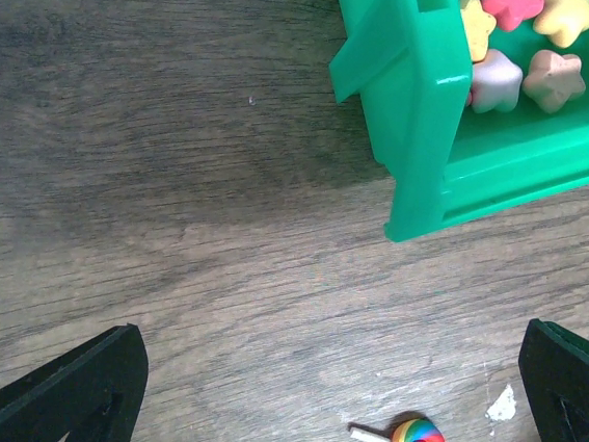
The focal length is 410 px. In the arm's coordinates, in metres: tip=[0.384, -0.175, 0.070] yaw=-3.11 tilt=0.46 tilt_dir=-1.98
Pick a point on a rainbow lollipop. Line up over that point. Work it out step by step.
Rainbow lollipop: at (421, 427)
Where the gripper would land: (300, 289)
Error right in the picture: about 0.047 m
Error up in the picture: about -0.058 m
Picture right, in the arm's axes = (cos(yaw), sin(yaw)) = (cos(-3.11), sin(-3.11)) = (-1.000, -0.032)
Picture up, in the arm's axes = (-sin(yaw), cos(yaw)) = (0.032, -1.000)
Move = error right * picture right + error up * picture up = 0.047 * (-1.000, -0.032) + (-0.058) * (0.032, -1.000) = (-0.049, 0.056) m
New position = tip + move = (0.384, -0.175) + (-0.049, 0.056) = (0.335, -0.119) m
Length of the move = sqrt((-0.049)^2 + 0.056^2) = 0.074 m
Lined up to begin with (within 0.02 m)? 0.074 >= 0.02, so no
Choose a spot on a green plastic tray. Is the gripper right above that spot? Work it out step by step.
Green plastic tray: at (462, 165)
Where the gripper would land: (300, 289)
Error right in the picture: about 0.041 m
Error up in the picture: about 0.044 m
Picture right, in the arm's axes = (cos(yaw), sin(yaw)) = (cos(-3.11), sin(-3.11)) = (-1.000, -0.032)
Picture up, in the arm's axes = (-sin(yaw), cos(yaw)) = (0.032, -1.000)
Move = error right * picture right + error up * picture up = 0.041 * (-1.000, -0.032) + 0.044 * (0.032, -1.000) = (-0.040, -0.045) m
New position = tip + move = (0.384, -0.175) + (-0.040, -0.045) = (0.344, -0.220) m
Length of the move = sqrt((-0.040)^2 + (-0.045)^2) = 0.060 m
Lined up (within 0.02 m)? 0.060 >= 0.02, so no
